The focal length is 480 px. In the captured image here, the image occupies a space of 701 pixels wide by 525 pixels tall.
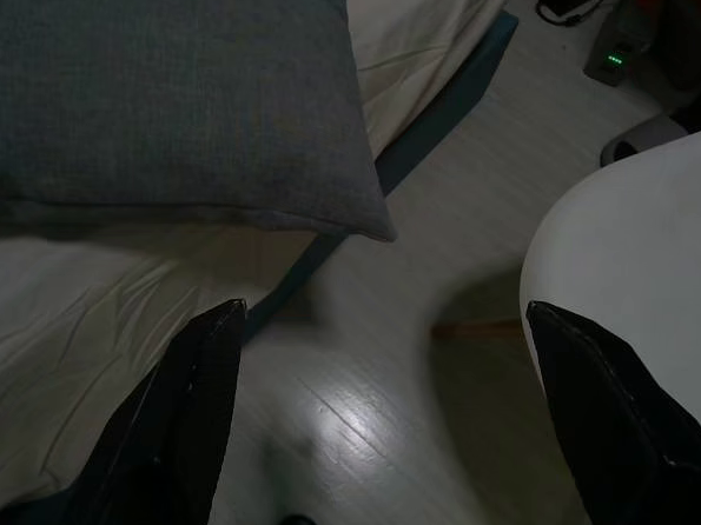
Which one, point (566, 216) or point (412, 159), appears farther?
point (412, 159)

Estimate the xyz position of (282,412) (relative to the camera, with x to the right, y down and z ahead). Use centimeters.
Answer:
(-10.6, 23.2, 74.7)

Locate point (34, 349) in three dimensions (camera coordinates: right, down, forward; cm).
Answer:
(-22.1, 6.1, 33.6)

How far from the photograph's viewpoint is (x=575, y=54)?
3.528 feet

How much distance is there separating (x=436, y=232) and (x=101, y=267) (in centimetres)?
63.6

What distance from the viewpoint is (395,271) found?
0.855 metres

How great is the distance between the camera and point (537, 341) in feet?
0.362

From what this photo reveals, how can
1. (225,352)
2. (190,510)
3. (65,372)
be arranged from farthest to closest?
(65,372) > (225,352) > (190,510)

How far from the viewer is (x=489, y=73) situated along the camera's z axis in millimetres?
871

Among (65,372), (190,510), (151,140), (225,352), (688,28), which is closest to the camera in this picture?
(190,510)

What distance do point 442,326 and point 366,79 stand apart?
1.544ft

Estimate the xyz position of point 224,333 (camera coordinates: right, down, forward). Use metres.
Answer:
(-0.025, 0.014, 0.095)

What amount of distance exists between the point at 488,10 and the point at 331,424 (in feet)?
2.091

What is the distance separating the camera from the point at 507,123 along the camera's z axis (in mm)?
983

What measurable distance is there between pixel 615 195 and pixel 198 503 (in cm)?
45.6

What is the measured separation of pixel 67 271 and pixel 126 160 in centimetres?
12.3

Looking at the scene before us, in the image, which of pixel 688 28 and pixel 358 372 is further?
pixel 688 28

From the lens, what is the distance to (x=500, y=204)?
91.2cm

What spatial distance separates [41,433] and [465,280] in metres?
0.662

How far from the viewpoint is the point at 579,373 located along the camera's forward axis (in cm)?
9.0

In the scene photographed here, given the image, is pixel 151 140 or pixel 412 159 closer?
pixel 151 140

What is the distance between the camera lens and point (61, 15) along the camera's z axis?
269 millimetres

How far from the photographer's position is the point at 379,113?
1.801 feet
